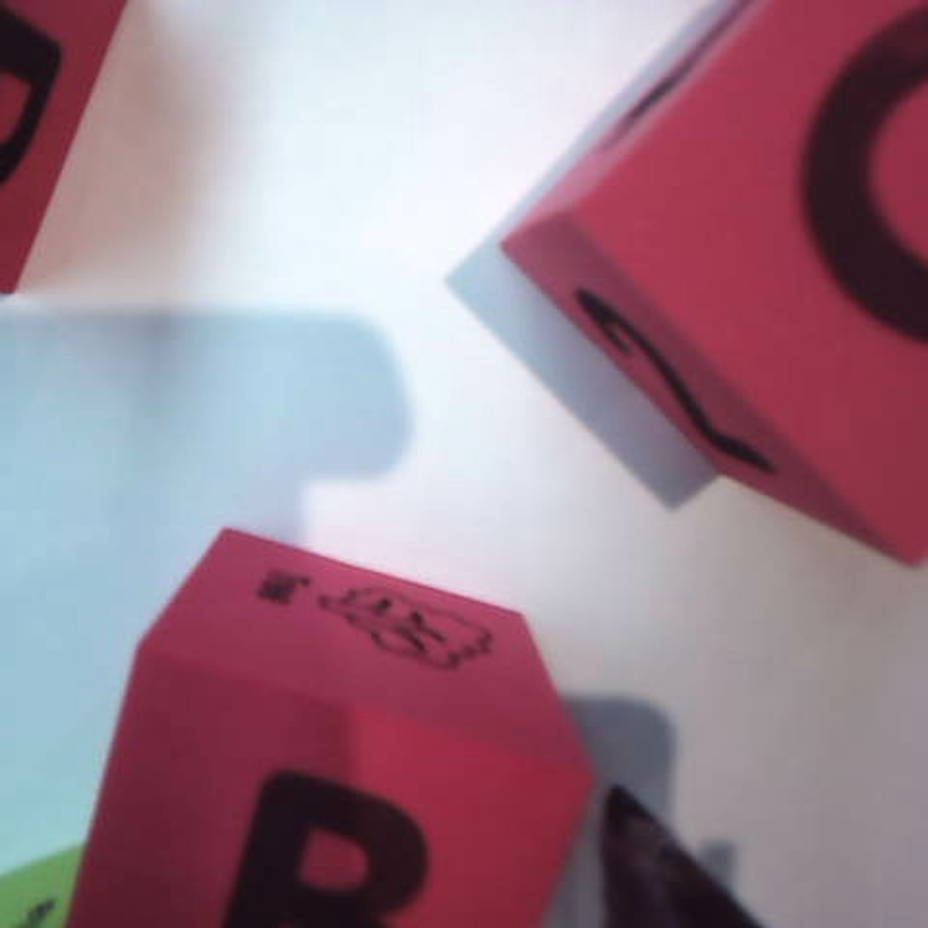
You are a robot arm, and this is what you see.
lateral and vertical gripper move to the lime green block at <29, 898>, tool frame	4.1 centimeters to the left, 5.1 centimeters down
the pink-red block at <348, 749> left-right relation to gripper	right
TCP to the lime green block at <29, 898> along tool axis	2.6 centimeters
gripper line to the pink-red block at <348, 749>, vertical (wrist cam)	0.7 centimeters up
